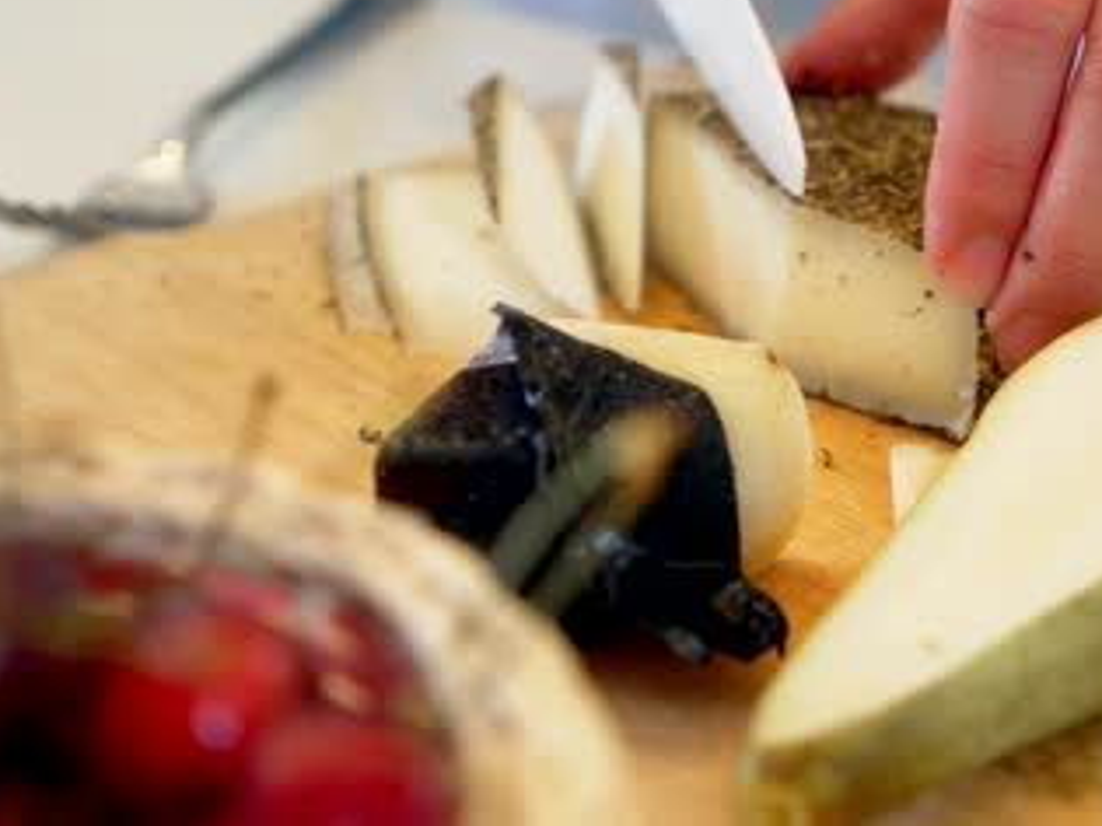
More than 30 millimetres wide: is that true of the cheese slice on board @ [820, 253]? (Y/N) Y
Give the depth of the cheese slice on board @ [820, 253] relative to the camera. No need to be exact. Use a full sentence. Looking through the camera, the cheese slice on board @ [820, 253] is about 530 millimetres away.
